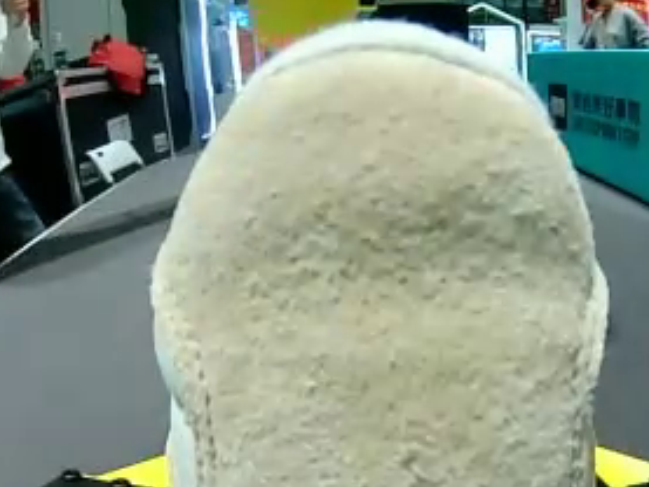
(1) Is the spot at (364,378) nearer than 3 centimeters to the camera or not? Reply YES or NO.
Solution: NO.
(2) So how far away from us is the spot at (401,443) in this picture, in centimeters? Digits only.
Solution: 5.8
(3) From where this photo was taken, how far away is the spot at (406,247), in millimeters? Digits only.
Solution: 62
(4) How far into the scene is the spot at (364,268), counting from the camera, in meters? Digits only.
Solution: 0.062
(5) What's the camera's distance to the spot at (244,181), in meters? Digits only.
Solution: 0.065
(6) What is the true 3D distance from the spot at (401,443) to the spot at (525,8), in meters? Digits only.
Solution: 6.490
